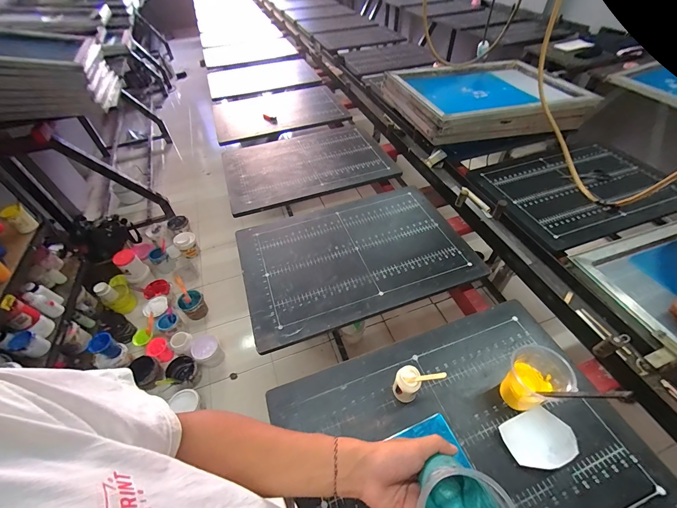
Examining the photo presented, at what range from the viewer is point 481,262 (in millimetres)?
760

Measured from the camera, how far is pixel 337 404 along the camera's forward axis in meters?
0.56

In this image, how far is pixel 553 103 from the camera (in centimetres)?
97.8

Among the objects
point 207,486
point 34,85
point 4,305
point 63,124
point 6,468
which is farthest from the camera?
point 63,124

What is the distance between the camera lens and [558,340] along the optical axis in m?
1.40

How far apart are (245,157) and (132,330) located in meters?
1.05

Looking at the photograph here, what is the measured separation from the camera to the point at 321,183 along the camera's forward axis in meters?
1.01

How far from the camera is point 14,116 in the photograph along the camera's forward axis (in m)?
1.33

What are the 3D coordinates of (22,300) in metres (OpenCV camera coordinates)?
(-1.228, 0.181, 1.154)

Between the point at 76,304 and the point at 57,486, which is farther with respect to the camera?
the point at 76,304

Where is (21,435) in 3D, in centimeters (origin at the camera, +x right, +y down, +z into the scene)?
(-19.0, 10.9, 17.8)

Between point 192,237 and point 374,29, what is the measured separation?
1.82 metres

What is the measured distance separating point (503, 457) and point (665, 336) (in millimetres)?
417

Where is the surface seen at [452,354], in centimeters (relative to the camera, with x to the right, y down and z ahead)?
(23.5, 20.7, 61.2)

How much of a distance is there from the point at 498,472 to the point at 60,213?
7.859 ft

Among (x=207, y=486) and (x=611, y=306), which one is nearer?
(x=207, y=486)

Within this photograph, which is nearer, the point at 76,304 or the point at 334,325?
the point at 334,325

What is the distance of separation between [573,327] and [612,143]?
1787mm

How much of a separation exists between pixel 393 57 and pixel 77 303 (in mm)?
2116

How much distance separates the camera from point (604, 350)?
57.7cm

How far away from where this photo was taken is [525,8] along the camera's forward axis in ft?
6.20

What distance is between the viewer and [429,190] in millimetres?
1056

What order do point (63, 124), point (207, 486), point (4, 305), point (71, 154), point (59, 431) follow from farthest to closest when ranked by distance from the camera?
point (63, 124) > point (71, 154) > point (4, 305) > point (207, 486) > point (59, 431)
